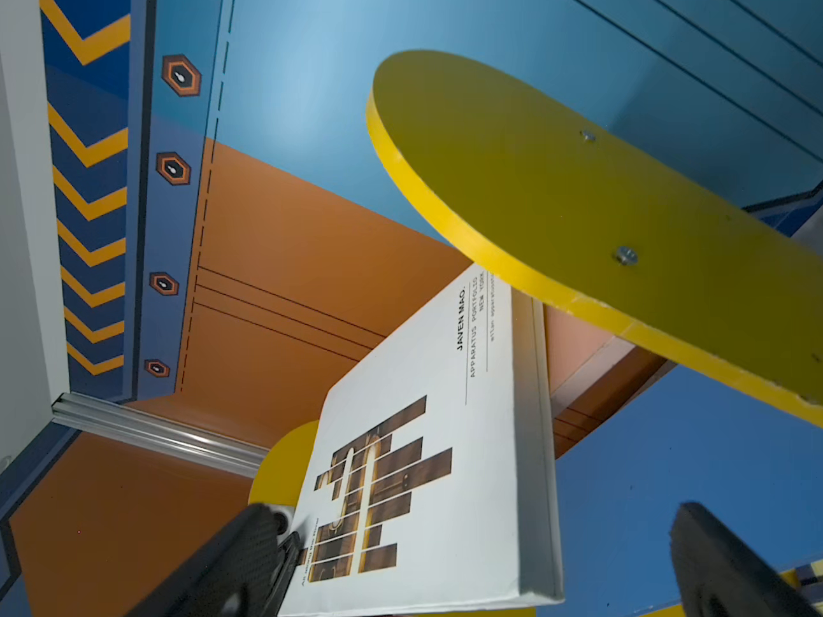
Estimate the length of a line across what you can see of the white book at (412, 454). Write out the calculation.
Actual span ≈ 18.0 cm
Opposite edges: (405, 322), (421, 611)
Span in the image = √((421 − 405)² + (611 − 322)²) = 289 px
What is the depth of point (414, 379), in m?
0.29
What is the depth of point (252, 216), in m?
0.61
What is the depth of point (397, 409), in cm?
29.5
